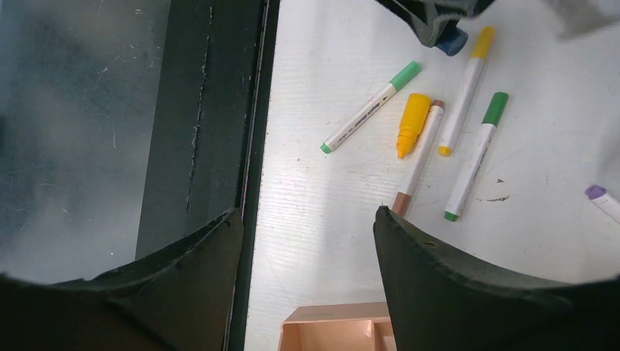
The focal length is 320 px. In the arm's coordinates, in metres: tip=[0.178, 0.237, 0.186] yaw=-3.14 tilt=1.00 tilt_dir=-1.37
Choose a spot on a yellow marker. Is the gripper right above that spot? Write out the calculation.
Yellow marker: at (418, 102)
Spot straight below the gripper: (359, 211)
Gap right in the image ≈ 0.058 m
Gap up in the image ≈ 0.099 m
Image right, in the arm's axes = (cos(yaw), sin(yaw)) = (cos(-3.14), sin(-3.14)) = (-1.000, -0.002)
Image up, in the arm's axes = (-sin(yaw), cos(yaw)) = (0.002, -1.000)
Move = gap right × image right + gap up × image up = 0.058 × (-1.000, -0.002) + 0.099 × (0.002, -1.000) = (-0.058, -0.099) m
New position = tip + move = (0.178, 0.237) + (-0.058, -0.099) = (0.120, 0.138) m
Length of the move = √((-0.058)² + (-0.099)²) = 0.115 m
Lined up (within 0.02 m)? 0.115 ≥ 0.02, so no
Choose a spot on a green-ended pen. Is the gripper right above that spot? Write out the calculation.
Green-ended pen: at (409, 71)
Spot straight below the gripper: (359, 211)
Gap right in the image ≈ 0.052 m
Gap up in the image ≈ 0.133 m
Image right, in the arm's axes = (cos(yaw), sin(yaw)) = (cos(-3.14), sin(-3.14)) = (-1.000, -0.002)
Image up, in the arm's axes = (-sin(yaw), cos(yaw)) = (0.002, -1.000)
Move = gap right × image right + gap up × image up = 0.052 × (-1.000, -0.002) + 0.133 × (0.002, -1.000) = (-0.052, -0.133) m
New position = tip + move = (0.178, 0.237) + (-0.052, -0.133) = (0.126, 0.104) m
Length of the move = √((-0.052)² + (-0.133)²) = 0.143 m
Lined up (within 0.02 m)? 0.143 ≥ 0.02, so no
